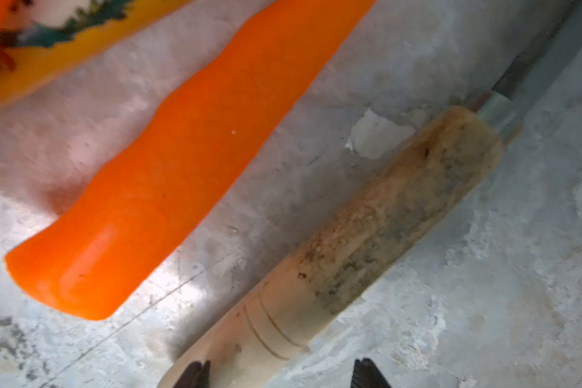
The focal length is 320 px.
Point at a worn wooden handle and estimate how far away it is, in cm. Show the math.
Position in the image: (319, 278)
Edge pixels: (303, 243), (355, 298)
Size in pixels = sqrt((355 - 303)^2 + (298 - 243)^2) = 76 px
Real size: about 2.1 cm
Depth = focal length * real size / size in pixels = 320 * 2.1 / 76 = 8.8 cm
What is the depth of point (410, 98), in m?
0.099
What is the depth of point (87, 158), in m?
0.092
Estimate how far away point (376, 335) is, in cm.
12.7
